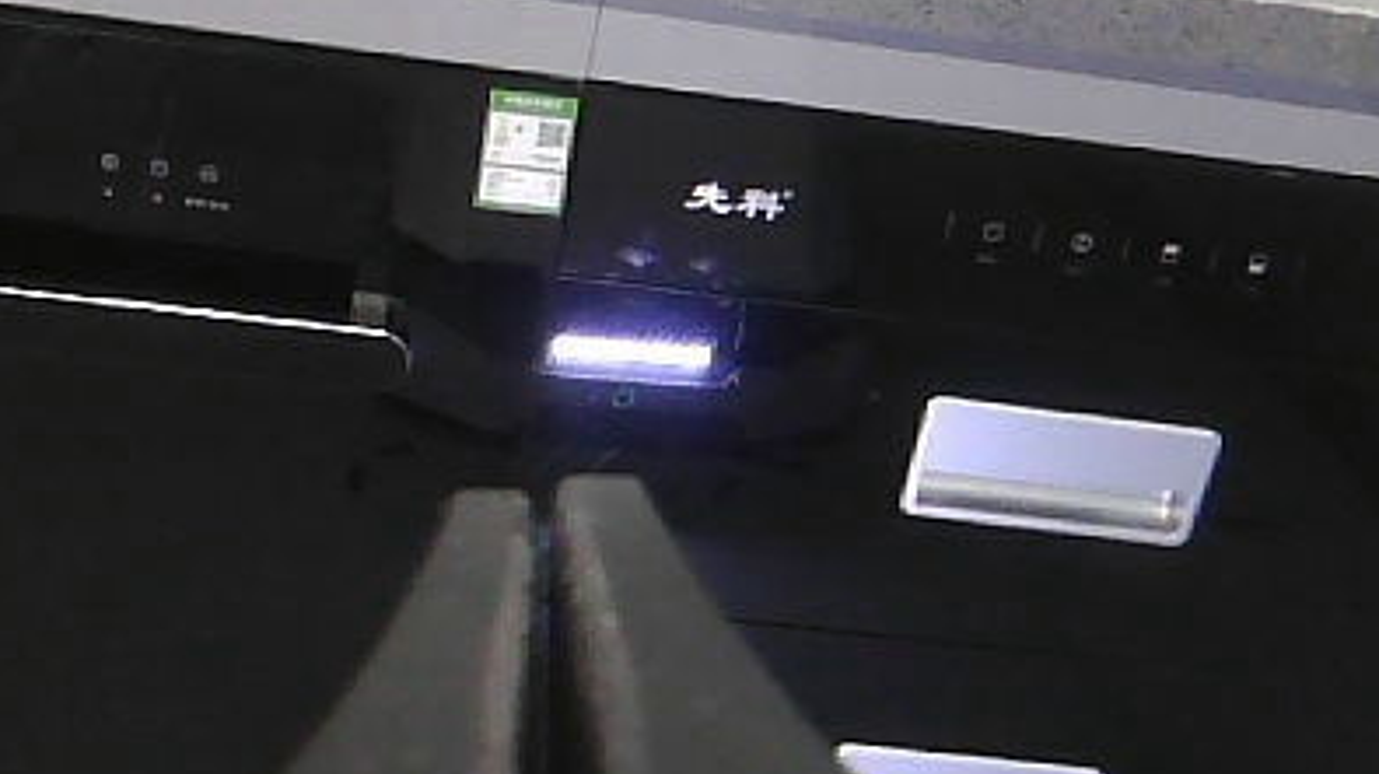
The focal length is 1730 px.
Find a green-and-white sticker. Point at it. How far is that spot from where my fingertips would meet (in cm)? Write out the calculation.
Where the fingertips would meet: pixel (539, 600), depth ≈ 12.0 cm
Green-and-white sticker: pixel (526, 124), depth ≈ 87.2 cm
Ahead = object depth − fingertip depth = 87.2 − 12.0 = 75.2 cm
Right of the fingertips ≈ -0.5 cm
Down from the fingertips ≈ -5.1 cm
Straight-line distance = √(ahead² + right² + down²) = √(75.2² + (-0.5)² + (-5.1)²) = 75.4 cm
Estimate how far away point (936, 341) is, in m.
0.92
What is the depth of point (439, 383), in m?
0.92
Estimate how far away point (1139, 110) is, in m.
0.88
